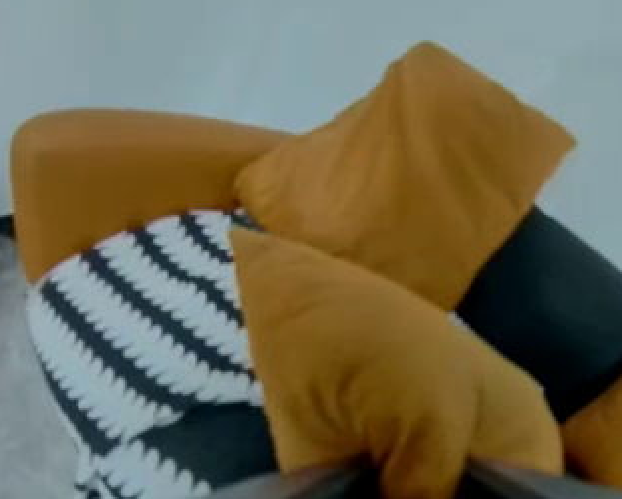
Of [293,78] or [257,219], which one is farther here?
[293,78]

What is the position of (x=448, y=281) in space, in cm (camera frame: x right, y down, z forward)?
(17.6, 3.8, 36.1)

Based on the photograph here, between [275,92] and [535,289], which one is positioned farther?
[275,92]

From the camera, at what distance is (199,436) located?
233 mm

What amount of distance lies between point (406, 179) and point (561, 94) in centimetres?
40.8

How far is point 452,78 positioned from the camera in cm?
45.8

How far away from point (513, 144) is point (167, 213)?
0.516 metres

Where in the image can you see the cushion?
(370, 380)

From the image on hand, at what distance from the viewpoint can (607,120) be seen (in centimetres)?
38.2

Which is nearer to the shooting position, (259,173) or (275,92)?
(259,173)

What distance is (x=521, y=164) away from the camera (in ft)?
1.268

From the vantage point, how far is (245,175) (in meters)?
0.454

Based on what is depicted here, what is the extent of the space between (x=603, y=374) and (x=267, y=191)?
0.638 metres

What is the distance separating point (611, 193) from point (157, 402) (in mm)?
748

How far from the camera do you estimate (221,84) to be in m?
1.085

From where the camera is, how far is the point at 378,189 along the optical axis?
396 mm

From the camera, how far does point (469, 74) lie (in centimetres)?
46.9

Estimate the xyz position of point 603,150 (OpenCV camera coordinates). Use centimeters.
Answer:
(52.2, -22.5, 39.3)
